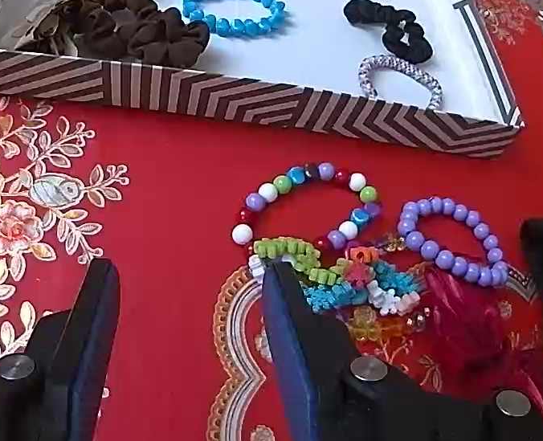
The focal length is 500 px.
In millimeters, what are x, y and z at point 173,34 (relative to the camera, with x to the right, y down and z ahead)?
(-54, -105, 262)

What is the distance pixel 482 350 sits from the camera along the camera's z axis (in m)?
0.22

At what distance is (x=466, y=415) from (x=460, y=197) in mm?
231

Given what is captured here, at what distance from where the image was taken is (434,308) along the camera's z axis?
23.6cm

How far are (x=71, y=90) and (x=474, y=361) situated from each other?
0.803 ft

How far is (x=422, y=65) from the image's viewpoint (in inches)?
13.13

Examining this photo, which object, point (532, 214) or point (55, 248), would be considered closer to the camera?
point (55, 248)

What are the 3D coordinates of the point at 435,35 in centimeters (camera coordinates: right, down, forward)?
(13.3, -13.9, 35.5)

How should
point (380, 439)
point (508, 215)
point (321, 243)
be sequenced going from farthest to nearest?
point (508, 215) > point (321, 243) > point (380, 439)

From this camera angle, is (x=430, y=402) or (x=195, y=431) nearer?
(x=430, y=402)

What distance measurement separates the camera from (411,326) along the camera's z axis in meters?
0.24

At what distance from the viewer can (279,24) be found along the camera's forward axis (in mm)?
315

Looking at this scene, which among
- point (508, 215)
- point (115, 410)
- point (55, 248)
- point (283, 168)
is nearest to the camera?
point (115, 410)

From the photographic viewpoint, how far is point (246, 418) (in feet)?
0.67

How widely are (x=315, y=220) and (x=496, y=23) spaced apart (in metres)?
0.29

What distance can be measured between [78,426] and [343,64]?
0.940ft

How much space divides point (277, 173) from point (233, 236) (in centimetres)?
4.7

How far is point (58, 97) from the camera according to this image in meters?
0.24

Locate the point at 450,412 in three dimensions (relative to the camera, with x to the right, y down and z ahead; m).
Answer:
(0.032, 0.033, 0.077)

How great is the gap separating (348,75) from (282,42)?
0.158 feet

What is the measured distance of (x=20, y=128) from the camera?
0.24 meters

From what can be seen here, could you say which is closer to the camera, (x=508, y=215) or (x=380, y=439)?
(x=380, y=439)

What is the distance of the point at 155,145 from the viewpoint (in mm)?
252
